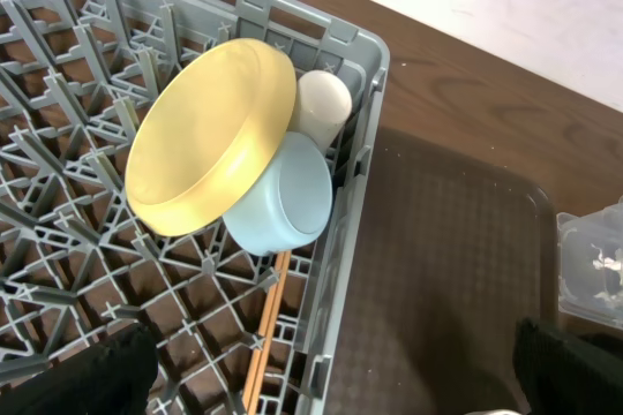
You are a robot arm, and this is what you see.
To be in line with the yellow plate at 208,131, the fingertips should slide 89 mm left.
In the gripper's forward direction, the gap from the tips to the yellow plate at 208,131 measures 200 mm.
